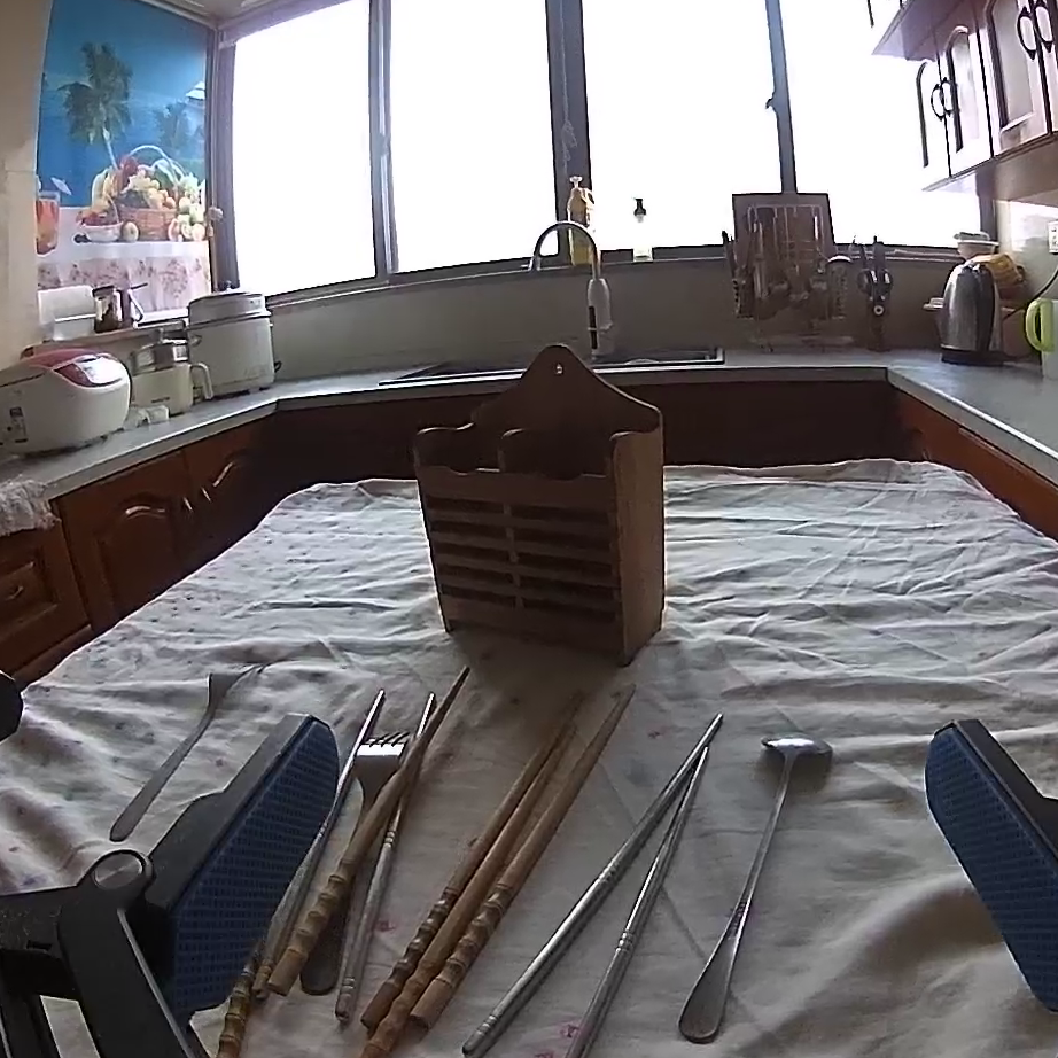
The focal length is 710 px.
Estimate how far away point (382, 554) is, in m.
0.625
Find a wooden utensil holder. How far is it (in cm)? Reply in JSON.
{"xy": [551, 519], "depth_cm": 41.5}
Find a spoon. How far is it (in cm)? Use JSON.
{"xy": [757, 877], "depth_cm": 24.9}
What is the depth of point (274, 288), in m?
2.268
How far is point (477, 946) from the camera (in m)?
0.218
